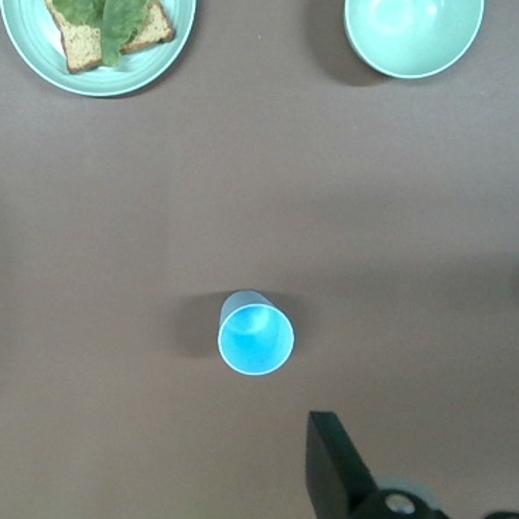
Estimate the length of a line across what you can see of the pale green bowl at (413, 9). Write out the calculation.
Actual size ≈ 13.2 cm
Opposite edges: (345, 5), (482, 5)
Apparent size = 482 − 345 = 137 px
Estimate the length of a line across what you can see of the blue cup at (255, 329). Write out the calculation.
Actual size ≈ 8.1 cm
Opposite edges: (225, 360), (277, 308)
Apparent size = √((277 − 225)² + (360 − 308)²) = 74 px
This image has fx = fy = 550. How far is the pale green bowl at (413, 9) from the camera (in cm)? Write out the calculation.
Distance from the camera = focal length × actual size ÷ apparent size = 550 × 13.2 ÷ 137 = 53.0 cm
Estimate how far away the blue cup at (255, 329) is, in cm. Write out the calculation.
Distance from the camera = focal length × actual size ÷ apparent size = 550 × 8.1 ÷ 74 = 60.2 cm
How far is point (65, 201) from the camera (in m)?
0.615
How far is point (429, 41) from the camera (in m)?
0.568
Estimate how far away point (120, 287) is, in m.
0.634
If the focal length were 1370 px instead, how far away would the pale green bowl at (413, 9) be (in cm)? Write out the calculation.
Distance from the camera = focal length × actual size ÷ apparent size = 1370 × 13.2 ÷ 137 = 132.0 cm
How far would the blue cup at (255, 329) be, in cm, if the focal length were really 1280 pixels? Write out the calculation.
Distance from the camera = focal length × actual size ÷ apparent size = 1280 × 8.1 ÷ 74 = 140.1 cm
